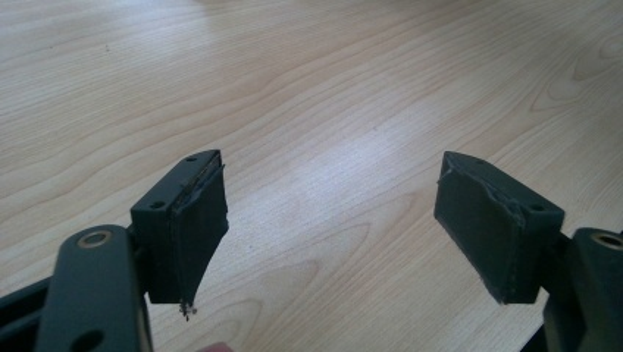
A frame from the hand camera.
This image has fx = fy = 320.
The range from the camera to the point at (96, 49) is 22.5 centimetres.
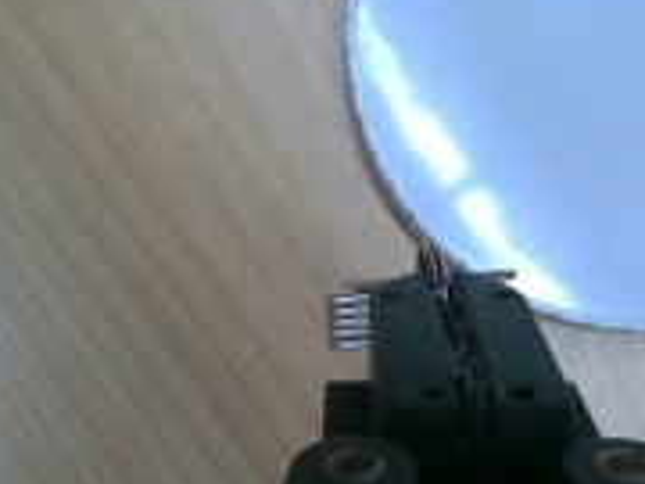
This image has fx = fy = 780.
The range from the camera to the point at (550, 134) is 22.3 centimetres.
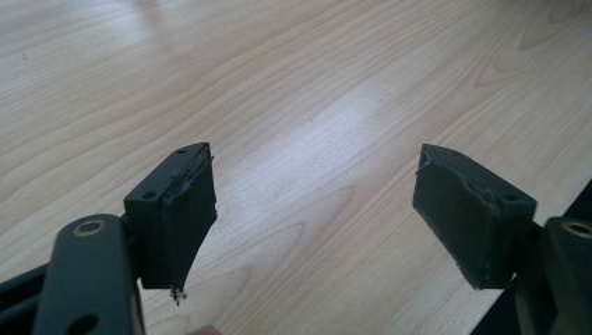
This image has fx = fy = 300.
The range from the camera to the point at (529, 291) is 6.9 centimetres.
